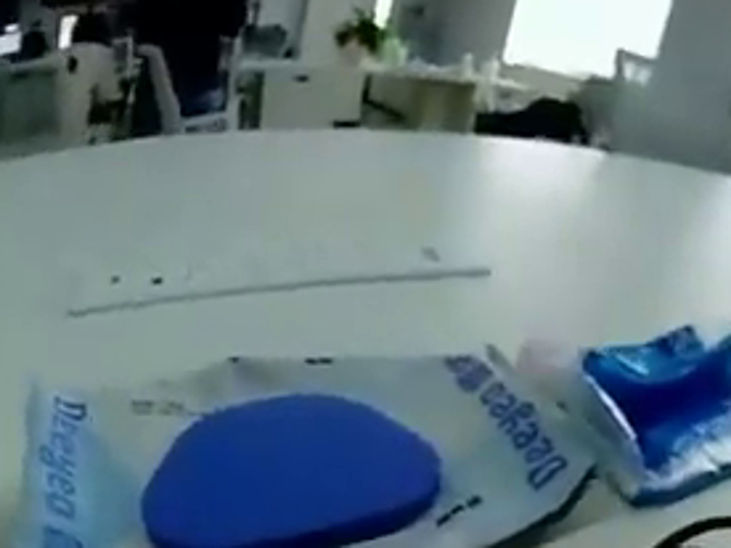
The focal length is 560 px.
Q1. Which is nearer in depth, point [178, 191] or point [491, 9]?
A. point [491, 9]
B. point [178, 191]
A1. B

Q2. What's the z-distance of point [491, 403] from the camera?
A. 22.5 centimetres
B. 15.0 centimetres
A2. A

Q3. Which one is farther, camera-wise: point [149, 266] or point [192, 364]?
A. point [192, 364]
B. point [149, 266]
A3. B

